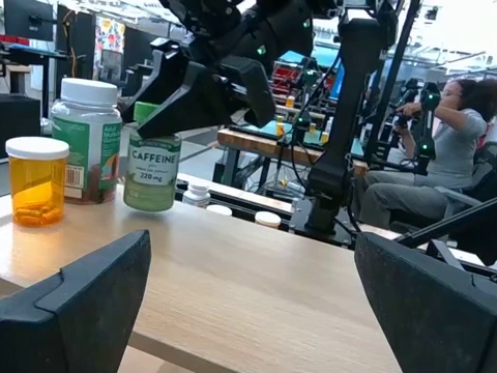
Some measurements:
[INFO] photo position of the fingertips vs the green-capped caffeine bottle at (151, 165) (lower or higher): Lower
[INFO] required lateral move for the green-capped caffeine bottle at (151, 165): Left
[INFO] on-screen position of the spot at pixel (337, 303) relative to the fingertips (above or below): Below
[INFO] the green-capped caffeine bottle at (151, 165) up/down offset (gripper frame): 0.030 m down
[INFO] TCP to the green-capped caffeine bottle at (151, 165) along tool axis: 0.201 m
